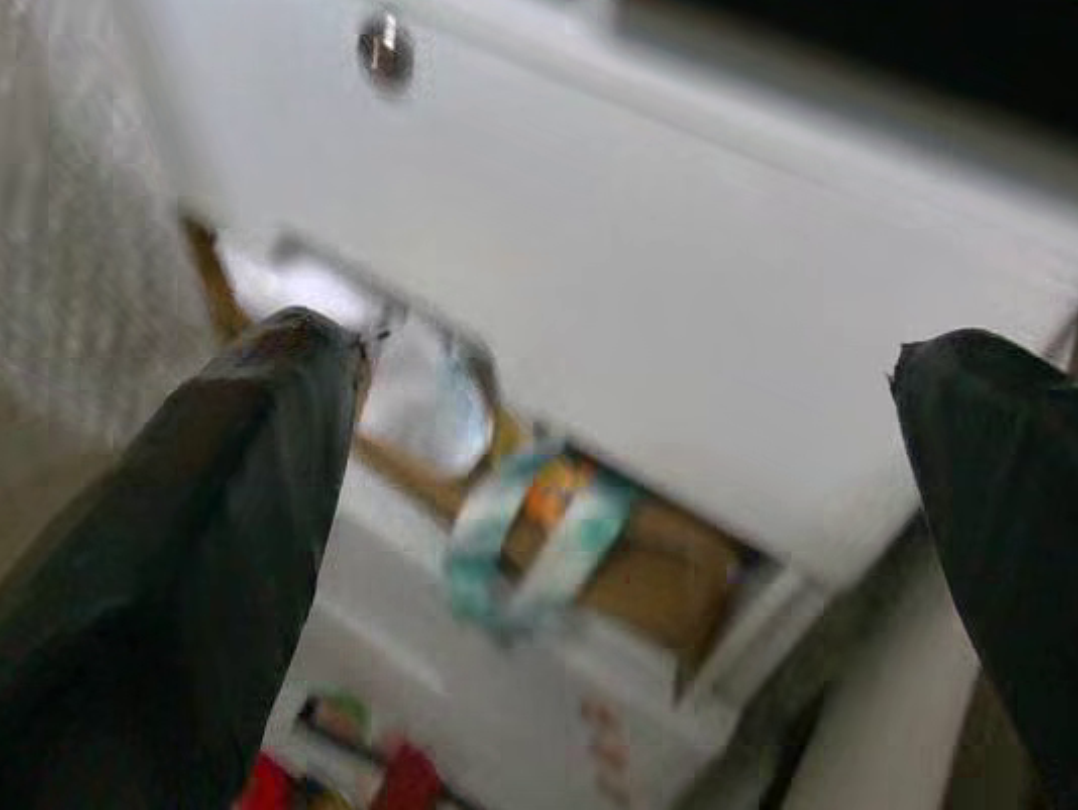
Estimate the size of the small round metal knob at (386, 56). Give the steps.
Real size ≈ 2.6 cm
Edges: (386, 11), (386, 91)
Size in the image = 91 - 11 = 80 px
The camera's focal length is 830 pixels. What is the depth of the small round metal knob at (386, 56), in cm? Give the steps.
Distance = focal length × real size / size in the image = 830 × 2.6 / 80 = 27.0 cm
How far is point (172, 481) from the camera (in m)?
0.063
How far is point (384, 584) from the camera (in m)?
0.485
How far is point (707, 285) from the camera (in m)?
0.250
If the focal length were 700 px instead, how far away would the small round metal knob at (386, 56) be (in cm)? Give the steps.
Distance = focal length × real size / size in the image = 700 × 2.6 / 80 = 22.8 cm
